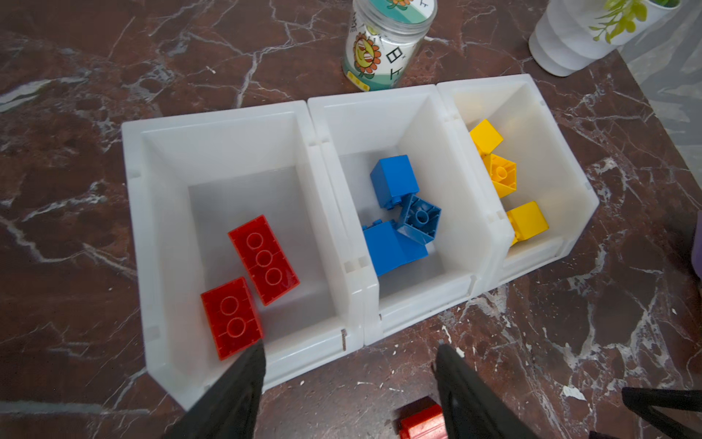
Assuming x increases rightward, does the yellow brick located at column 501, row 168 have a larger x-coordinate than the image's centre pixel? yes
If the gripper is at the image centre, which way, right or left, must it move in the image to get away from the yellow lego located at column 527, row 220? left
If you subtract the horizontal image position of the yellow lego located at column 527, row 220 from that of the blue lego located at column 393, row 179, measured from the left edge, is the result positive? no
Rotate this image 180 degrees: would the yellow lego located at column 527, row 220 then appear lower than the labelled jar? no
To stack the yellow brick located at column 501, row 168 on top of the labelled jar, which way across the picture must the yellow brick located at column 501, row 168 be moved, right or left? left
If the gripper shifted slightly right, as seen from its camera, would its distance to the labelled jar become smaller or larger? smaller
